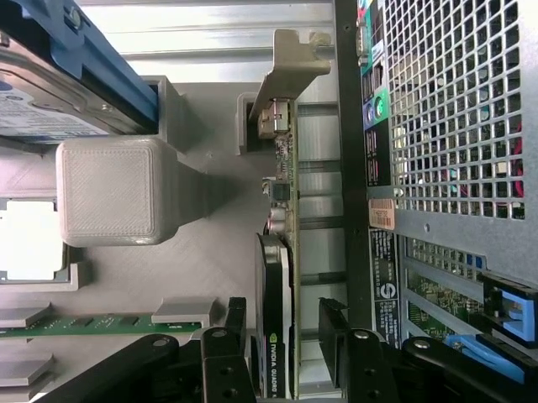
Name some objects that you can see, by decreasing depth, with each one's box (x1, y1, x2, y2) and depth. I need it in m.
gray plastic block: [151, 297, 216, 328], 0.212 m
gray plastic block: [0, 353, 53, 387], 0.209 m
green memory module: [0, 313, 201, 339], 0.208 m
gray plastic block: [0, 301, 51, 328], 0.204 m
hard drive: [256, 234, 295, 399], 0.150 m
hard drive: [0, 0, 158, 143], 0.104 m
gray plastic block: [56, 136, 205, 247], 0.084 m

